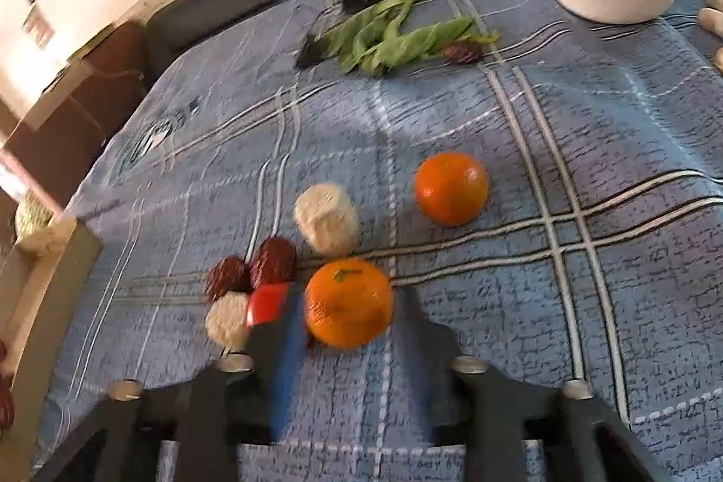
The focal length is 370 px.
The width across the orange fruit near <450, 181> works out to 32 millimetres.
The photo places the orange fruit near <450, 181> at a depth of 148 millimetres.
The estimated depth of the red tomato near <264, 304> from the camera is 145 millimetres.
